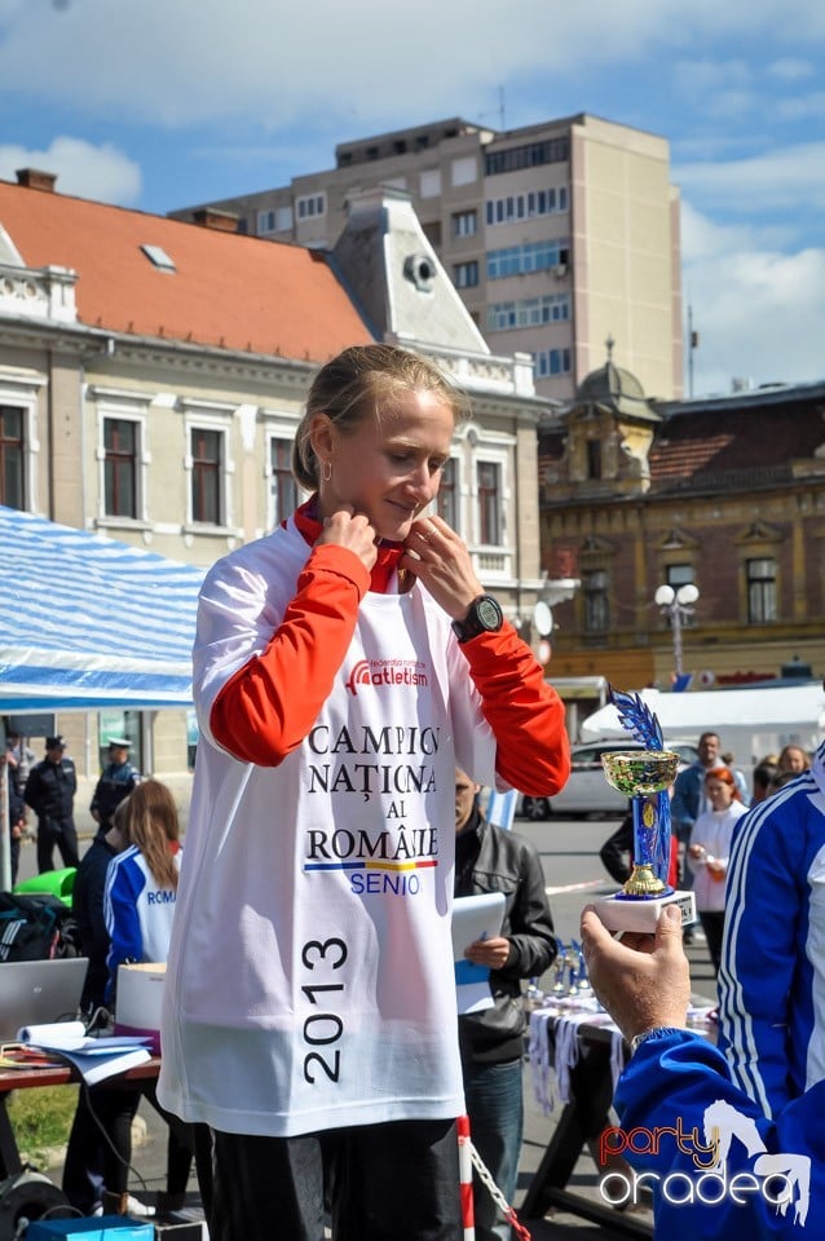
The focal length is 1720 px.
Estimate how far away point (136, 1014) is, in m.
6.316
